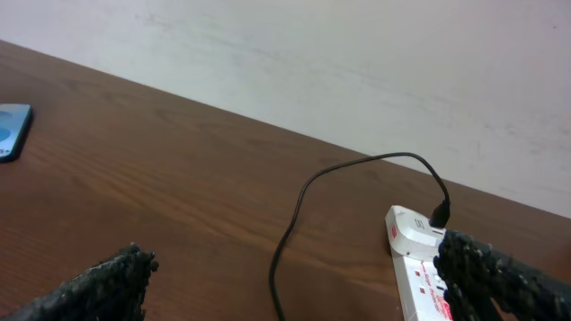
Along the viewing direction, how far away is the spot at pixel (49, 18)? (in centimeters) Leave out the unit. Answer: 64.3
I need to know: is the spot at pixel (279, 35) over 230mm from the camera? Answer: Yep.
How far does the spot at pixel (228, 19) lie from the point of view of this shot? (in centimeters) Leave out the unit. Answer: 56.3
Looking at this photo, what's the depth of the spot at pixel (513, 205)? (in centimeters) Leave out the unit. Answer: 56.2
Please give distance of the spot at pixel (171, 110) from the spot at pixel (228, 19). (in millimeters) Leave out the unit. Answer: 210
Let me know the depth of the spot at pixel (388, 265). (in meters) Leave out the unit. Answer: 0.346
